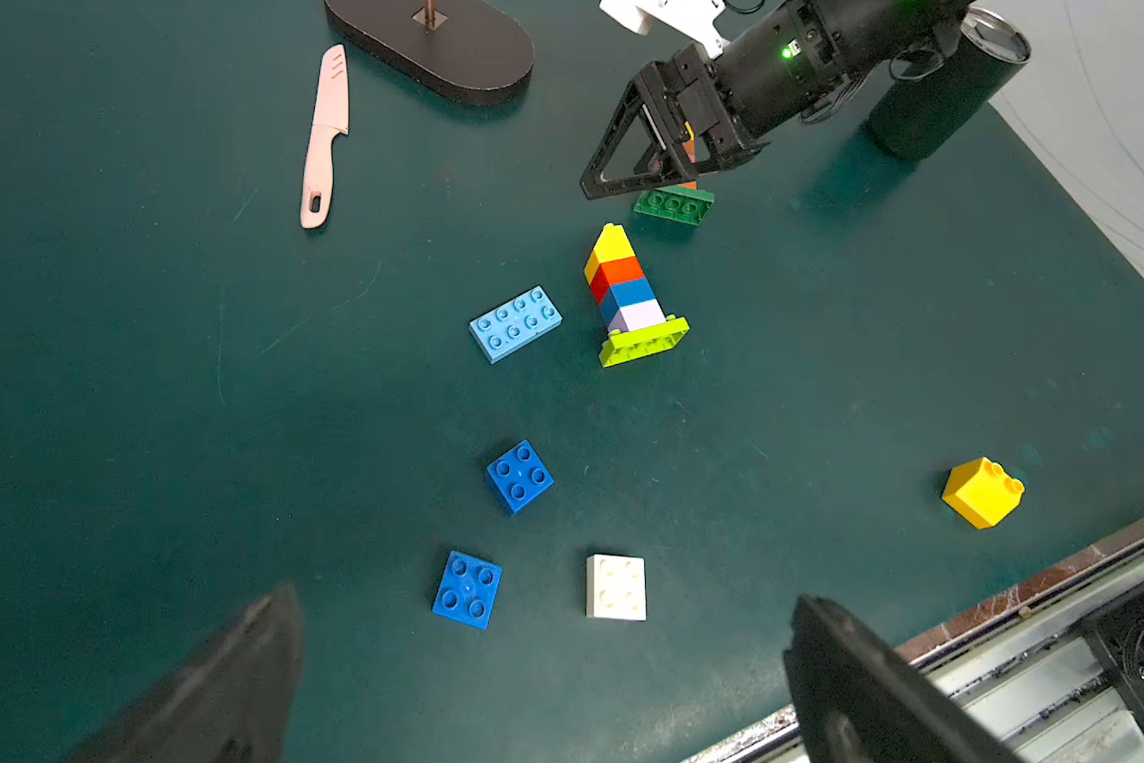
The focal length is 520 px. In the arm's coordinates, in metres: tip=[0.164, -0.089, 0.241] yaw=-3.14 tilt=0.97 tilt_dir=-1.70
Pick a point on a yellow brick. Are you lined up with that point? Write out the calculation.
Yellow brick: at (982, 492)
Spot straight below the gripper: (470, 631)
Error right in the picture ≈ 0.359 m
Error up in the picture ≈ 0.082 m
Picture right, in the arm's axes = (cos(yaw), sin(yaw)) = (cos(-3.14), sin(-3.14)) = (-1.000, -0.002)
Picture up, in the arm's axes = (-sin(yaw), cos(yaw)) = (0.002, -1.000)
Move = error right · picture right + error up · picture up = 0.359 · (-1.000, -0.002) + 0.082 · (0.002, -1.000) = (-0.359, -0.083) m
Target = tip + move = (0.164, -0.089) + (-0.359, -0.083) = (-0.195, -0.172) m
Distance to move = √((-0.359)² + (-0.083)²) = 0.368 m
Lined up (within 0.02 m)? 0.368 ≥ 0.02, so no
